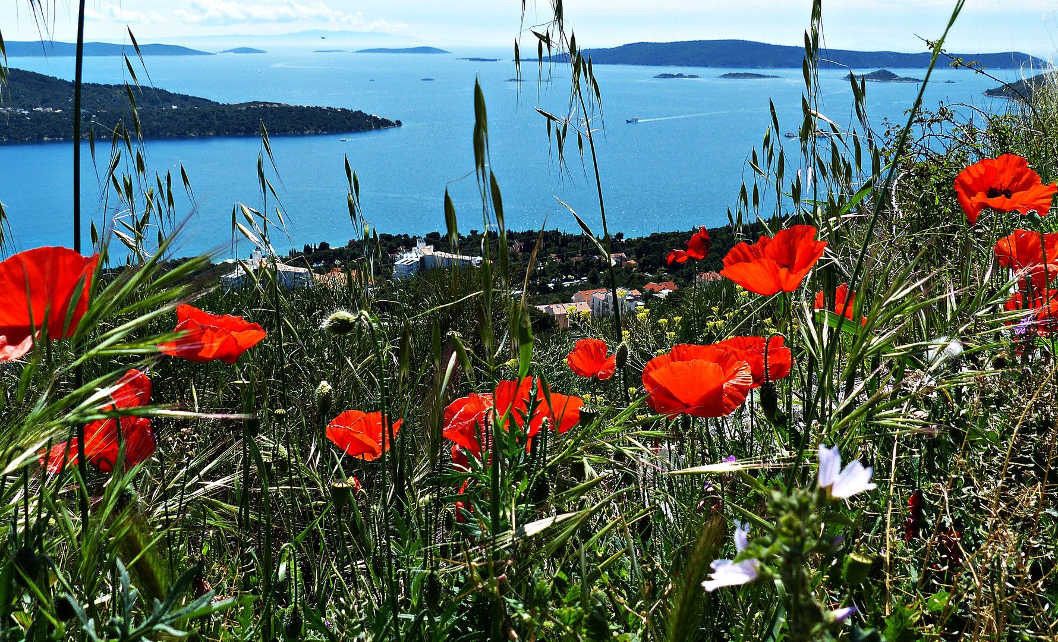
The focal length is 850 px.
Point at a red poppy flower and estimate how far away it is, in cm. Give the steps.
Position in the image: (696, 382)
Opposite edges: (644, 383), (752, 380)
Size in pixels = √((752 - 644)² + (383 - 380)²) = 108 px
Real size ≈ 7.0 cm
Depth = focal length · real size / size in pixels = 850 · 7.0 / 108 = 55.1 cm
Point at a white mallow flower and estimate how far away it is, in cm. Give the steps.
Position in the image: (732, 568)
Opposite edges: (711, 591), (748, 525)
Size in pixels = √((748 - 711)² + (591 - 525)²) = 76 px
Real size ≈ 3.5 cm
Depth = focal length · real size / size in pixels = 850 · 3.5 / 76 = 39.1 cm
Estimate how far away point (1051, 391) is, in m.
0.576
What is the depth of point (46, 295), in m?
0.476
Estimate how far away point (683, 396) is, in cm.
54.0
